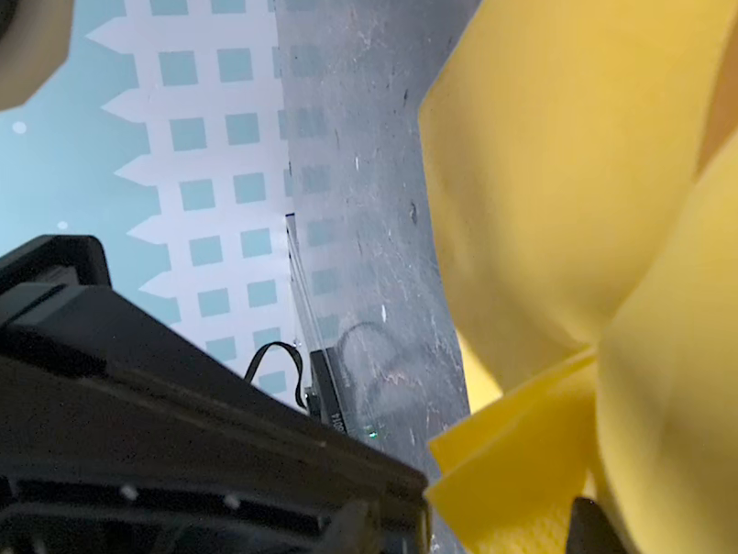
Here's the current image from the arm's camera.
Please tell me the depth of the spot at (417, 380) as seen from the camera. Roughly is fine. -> 22 cm
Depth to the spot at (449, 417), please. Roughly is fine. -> 18 cm
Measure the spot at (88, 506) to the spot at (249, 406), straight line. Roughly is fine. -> 3 cm
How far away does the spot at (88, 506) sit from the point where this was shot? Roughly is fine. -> 11 cm
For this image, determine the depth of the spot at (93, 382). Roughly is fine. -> 11 cm
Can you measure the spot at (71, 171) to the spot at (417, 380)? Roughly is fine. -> 51 cm
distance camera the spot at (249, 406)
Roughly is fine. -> 12 cm
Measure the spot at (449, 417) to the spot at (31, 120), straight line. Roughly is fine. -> 54 cm
